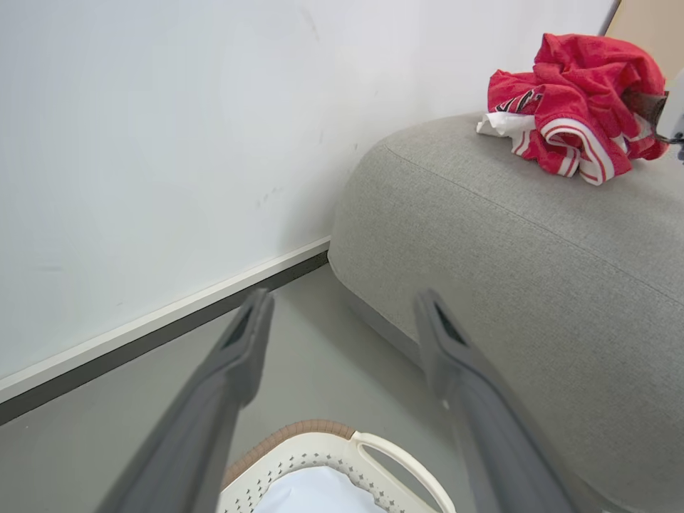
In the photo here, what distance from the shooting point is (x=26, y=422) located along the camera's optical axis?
0.41m

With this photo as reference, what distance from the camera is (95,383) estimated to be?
472 mm

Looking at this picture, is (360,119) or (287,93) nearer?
(287,93)

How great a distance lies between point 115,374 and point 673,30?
1637mm

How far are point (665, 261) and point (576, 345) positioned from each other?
0.11 metres

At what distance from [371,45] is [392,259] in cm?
33.8

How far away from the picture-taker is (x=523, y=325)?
37.3cm

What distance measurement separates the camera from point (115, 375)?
0.49 m

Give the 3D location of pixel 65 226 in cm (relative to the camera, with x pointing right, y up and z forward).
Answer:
(-29.6, 3.3, 36.1)

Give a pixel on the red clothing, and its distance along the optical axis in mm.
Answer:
(573, 107), 366 mm

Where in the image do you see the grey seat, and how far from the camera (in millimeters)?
(591, 270), 336 millimeters

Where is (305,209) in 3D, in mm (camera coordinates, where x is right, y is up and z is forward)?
(-66, 86, 635)

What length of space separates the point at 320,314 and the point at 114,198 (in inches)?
15.26

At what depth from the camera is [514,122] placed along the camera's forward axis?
16.35 inches

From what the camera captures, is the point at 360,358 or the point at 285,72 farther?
the point at 360,358

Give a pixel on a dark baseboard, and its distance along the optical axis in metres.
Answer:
(92, 364), 0.463 metres

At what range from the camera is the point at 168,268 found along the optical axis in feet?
1.59

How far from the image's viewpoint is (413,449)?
0.47 meters

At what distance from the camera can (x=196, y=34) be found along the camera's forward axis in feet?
1.18

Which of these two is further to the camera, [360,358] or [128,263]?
[360,358]
